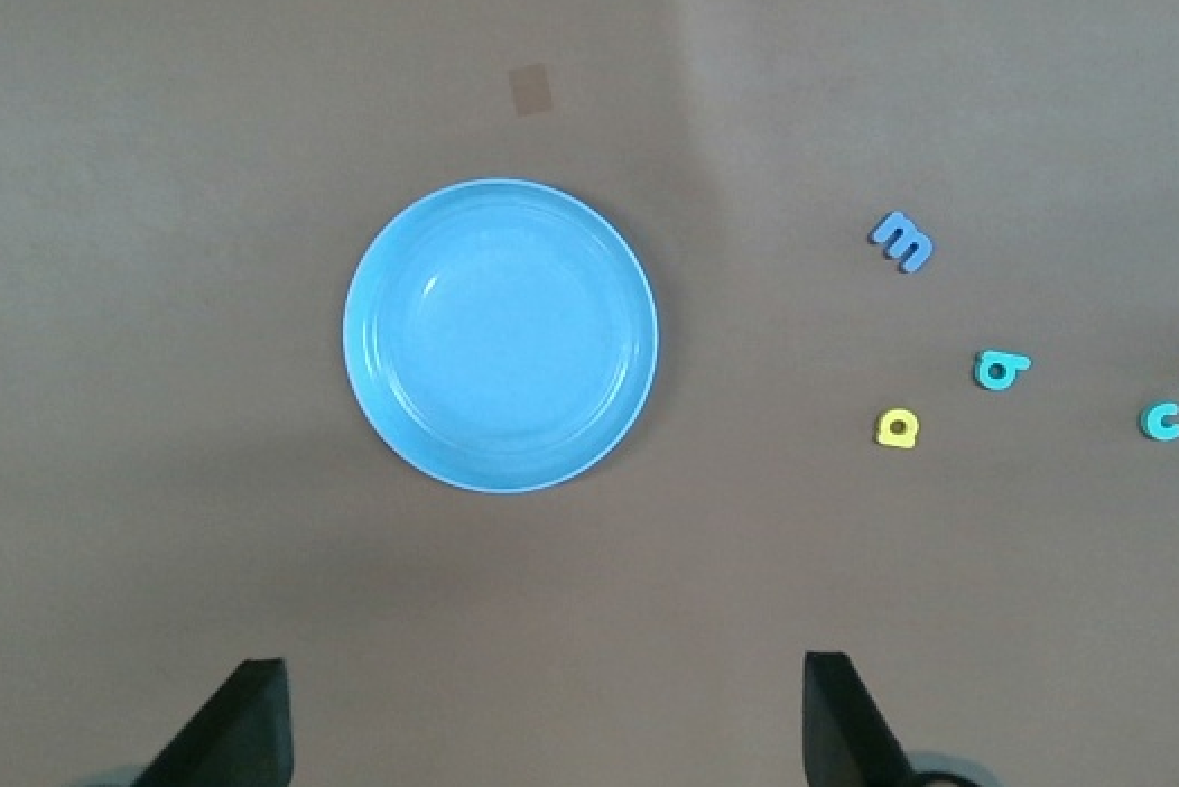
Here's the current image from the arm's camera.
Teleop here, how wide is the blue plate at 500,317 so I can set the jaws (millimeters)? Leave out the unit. 198
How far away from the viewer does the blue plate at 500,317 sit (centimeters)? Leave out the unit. 56.3
